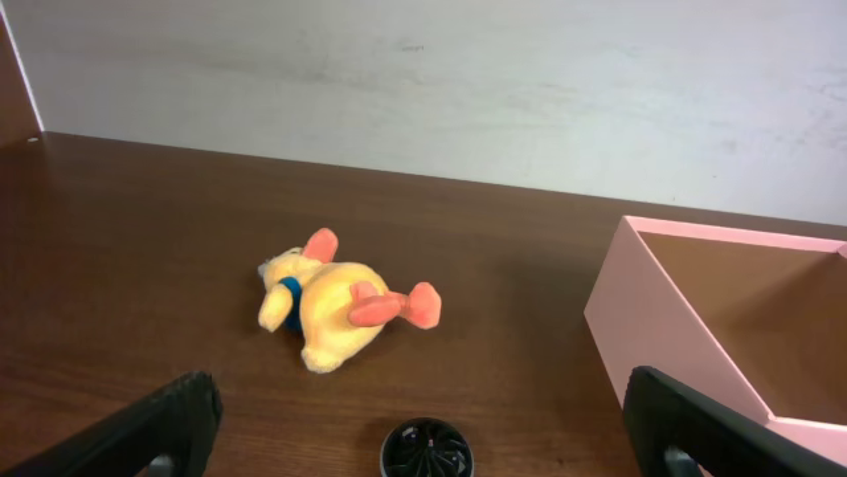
How far is the yellow-orange plush toy at column 331, row 298 laterally from where the fingertips are (cm)? Answer in JSON. Positive means right.
Answer: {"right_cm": -6.1}
Say whether I should move up or down, in my camera's view, to point at the black round disc at column 425, row 445. Answer in JSON.
Answer: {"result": "down"}
how far left or right do the fingers have to go to be in line with the black round disc at column 425, row 445
Answer in cm. Answer in JSON. Positive means right.
Answer: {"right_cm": 0.3}
How far in front of the end effector tip, along its axis, is the black round disc at column 425, row 445 (cm)? Answer in JSON.
Answer: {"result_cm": 9.6}
How far ahead along the tool axis is the yellow-orange plush toy at column 331, row 298 from the TCP (cm)? Answer in JSON.
Answer: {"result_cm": 17.6}
